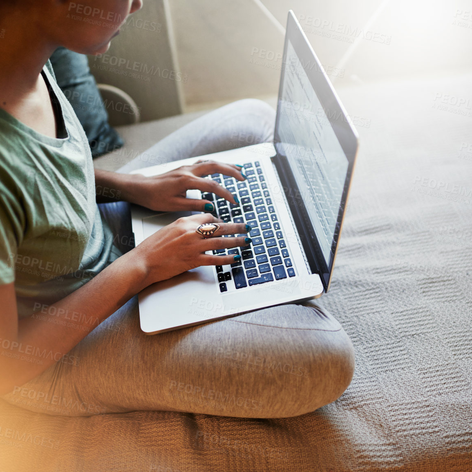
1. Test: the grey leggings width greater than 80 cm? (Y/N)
N
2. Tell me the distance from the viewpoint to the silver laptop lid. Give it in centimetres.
Depth: 61.0 cm.
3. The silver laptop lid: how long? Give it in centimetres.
close to 33.4 cm
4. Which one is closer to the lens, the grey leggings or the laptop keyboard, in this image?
The grey leggings is closer to the camera.
